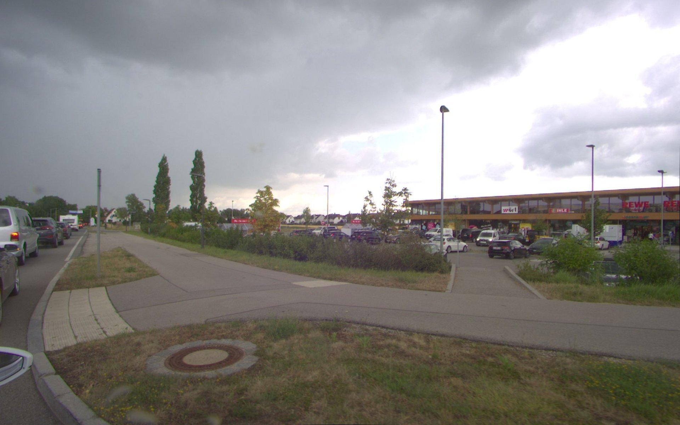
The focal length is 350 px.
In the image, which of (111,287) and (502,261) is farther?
(502,261)

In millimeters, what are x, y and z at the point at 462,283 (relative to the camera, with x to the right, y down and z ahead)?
(3165, 1612, 9004)

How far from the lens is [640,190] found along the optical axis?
2127 inches

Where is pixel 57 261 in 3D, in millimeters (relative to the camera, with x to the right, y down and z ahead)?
(-10217, 1468, 12568)

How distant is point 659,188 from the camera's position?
52.2 m

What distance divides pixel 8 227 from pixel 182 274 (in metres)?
6.64

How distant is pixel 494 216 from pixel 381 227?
190 feet

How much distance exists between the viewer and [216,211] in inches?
1493

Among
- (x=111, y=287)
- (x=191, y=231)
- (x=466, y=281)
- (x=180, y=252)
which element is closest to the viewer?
(x=111, y=287)

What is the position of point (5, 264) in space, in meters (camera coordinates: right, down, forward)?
(-5.36, 0.69, 5.56)

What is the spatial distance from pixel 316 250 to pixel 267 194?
9.40 meters

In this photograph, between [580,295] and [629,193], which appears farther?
[629,193]

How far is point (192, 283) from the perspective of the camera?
7912mm

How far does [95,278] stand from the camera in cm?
831

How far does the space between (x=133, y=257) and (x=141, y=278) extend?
6.14 metres

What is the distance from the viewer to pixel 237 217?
41.3 metres

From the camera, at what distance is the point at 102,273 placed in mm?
9100

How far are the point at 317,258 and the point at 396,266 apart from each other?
5520mm

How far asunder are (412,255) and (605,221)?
22.7 m

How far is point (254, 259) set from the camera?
13.1 metres

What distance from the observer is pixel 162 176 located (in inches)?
2958

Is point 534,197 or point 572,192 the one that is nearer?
point 572,192

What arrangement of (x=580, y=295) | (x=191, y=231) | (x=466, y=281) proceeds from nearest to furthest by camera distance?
(x=580, y=295) → (x=466, y=281) → (x=191, y=231)
